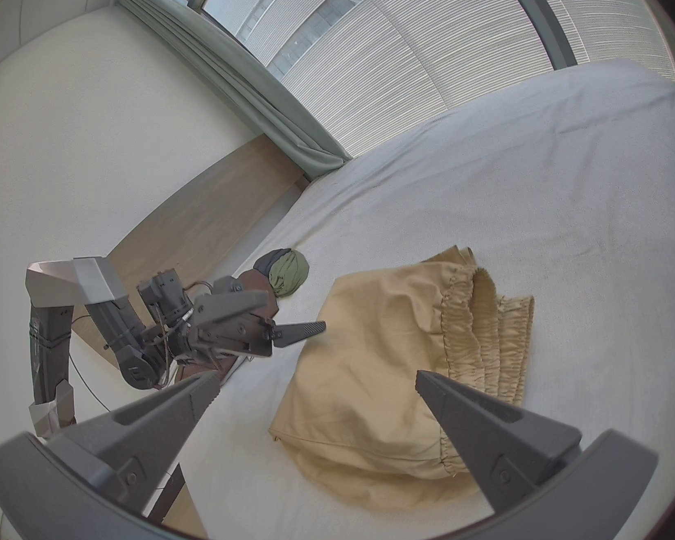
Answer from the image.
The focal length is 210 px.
In the depth comparison of point (x=401, y=368) and point (x=183, y=229), the closer one is point (x=401, y=368).
The distance between the lens and point (x=140, y=233) is six hundred seventy-seven millimetres.
Measured from the camera, point (x=344, y=339) is two hundred forty-nine millimetres away.
The estimated depth of point (x=254, y=77) from the camera is eight hundred eighty-three millimetres.
Point (x=265, y=108) sits one thousand one millimetres from the camera.
Point (x=211, y=380) has a depth from the camera of seventy-nine millimetres.
Measured point to point, point (x=401, y=368) and point (x=254, y=77) are one thousand four hundred sixty-six millimetres apart.
